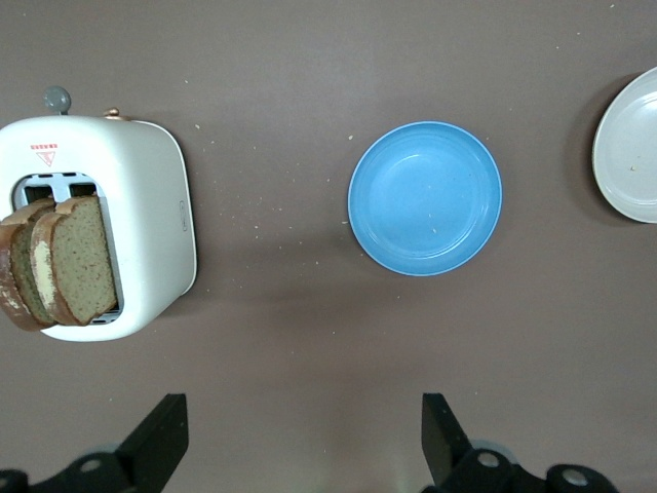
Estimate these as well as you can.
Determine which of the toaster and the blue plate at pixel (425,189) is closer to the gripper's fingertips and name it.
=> toaster
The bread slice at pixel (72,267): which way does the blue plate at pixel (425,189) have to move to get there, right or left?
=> left
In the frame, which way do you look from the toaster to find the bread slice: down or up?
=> down
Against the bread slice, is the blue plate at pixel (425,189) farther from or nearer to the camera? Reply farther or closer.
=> farther
